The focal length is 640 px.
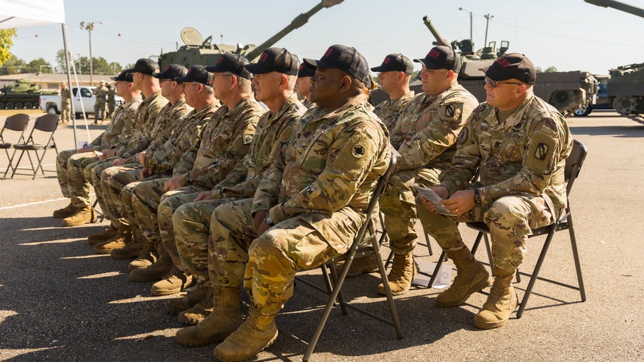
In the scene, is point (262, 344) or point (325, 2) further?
point (325, 2)

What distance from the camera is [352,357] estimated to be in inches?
145

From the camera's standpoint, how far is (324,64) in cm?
382

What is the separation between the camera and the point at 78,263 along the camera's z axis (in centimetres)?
579

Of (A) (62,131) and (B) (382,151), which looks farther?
(A) (62,131)

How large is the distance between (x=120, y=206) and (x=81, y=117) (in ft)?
96.1

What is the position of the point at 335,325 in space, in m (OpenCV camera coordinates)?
(0.09, 0.95, 4.19)

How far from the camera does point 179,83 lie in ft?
20.5

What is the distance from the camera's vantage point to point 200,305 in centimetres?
430

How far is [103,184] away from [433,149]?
3160 millimetres

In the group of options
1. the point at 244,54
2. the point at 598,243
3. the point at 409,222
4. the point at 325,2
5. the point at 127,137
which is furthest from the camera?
the point at 244,54

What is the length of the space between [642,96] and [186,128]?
63.2 feet

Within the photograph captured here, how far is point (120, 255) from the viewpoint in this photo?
593 cm

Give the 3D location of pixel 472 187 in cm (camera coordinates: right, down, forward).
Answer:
(109, 5, 464)

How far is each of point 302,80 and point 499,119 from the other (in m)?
1.80

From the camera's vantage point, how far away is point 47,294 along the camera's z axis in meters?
4.89

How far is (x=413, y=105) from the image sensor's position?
5.57m

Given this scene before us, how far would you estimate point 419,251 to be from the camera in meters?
6.26

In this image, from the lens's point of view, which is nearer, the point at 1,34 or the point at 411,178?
the point at 411,178

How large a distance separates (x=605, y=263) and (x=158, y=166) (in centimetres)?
401

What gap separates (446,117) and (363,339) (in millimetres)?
1984

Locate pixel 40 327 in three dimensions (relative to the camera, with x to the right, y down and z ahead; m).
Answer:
(-1.84, 0.96, 4.20)

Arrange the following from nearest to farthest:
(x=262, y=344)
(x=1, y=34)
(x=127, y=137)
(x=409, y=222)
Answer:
(x=262, y=344) → (x=409, y=222) → (x=127, y=137) → (x=1, y=34)
